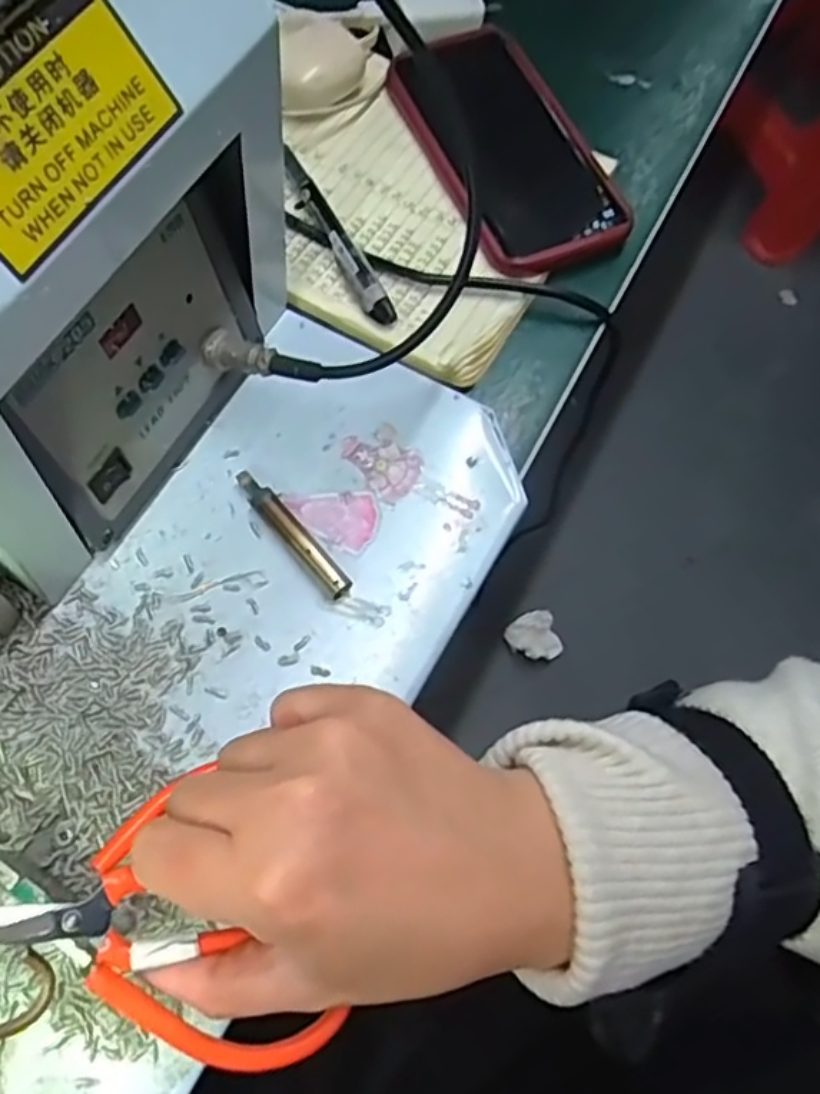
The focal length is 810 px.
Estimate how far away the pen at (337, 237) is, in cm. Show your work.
Edges: (284, 158), (392, 324)
Actual size parallel to the image plane: about 10.4 cm
Apparent size = sqrt((392 - 284)^2 + (324 - 158)^2) = 198 px
Distance from the camera = focal length * actual size / apparent size = 810 * 10.4 / 198 = 42.5 cm
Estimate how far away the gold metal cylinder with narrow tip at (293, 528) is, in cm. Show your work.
Edges: (239, 472), (347, 594)
Actual size parallel to the image plane: about 7.1 cm
Apparent size = sqrt((347 - 239)^2 + (594 - 472)^2) = 163 px
Distance from the camera = focal length * actual size / apparent size = 810 * 7.1 / 163 = 35.3 cm
